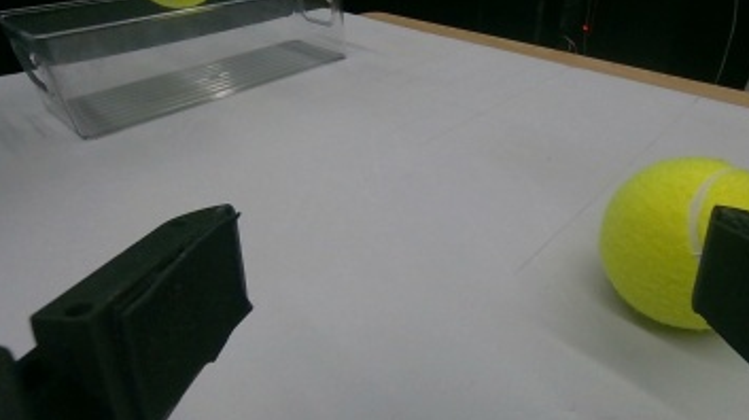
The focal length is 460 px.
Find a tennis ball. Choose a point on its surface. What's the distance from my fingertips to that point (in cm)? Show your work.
Where the fingertips would meet: pixel (466, 234), depth: about 11.2 cm
Tennis ball: pixel (660, 206), depth: about 15.9 cm
Forward = object depth - fingertip depth = 15.9 - 11.2 = 4.7 cm
Right of the fingertips: about 7.1 cm
Down from the fingertips: about -0.7 cm
Total distance = sqrt(forward^2 + right^2 + down^2) = sqrt(4.7^2 + 7.1^2 + (-0.7)^2) = 8.5 cm
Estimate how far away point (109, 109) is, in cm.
32.9
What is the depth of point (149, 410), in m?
0.061
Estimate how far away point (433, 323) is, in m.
0.189
